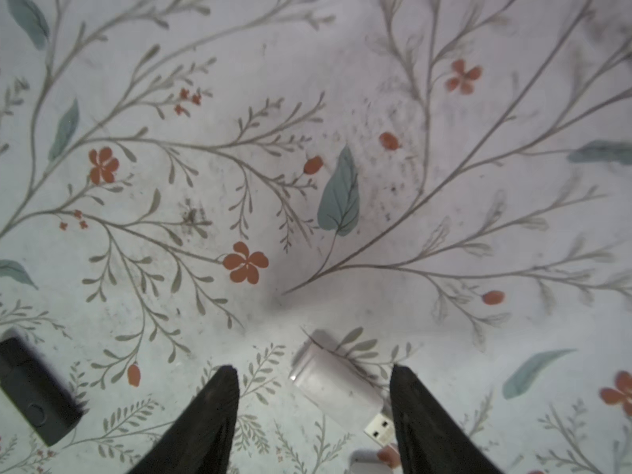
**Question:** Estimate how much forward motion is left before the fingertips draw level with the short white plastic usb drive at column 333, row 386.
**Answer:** 0.015 m.

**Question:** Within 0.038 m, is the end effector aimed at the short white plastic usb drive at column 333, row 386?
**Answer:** Yes.

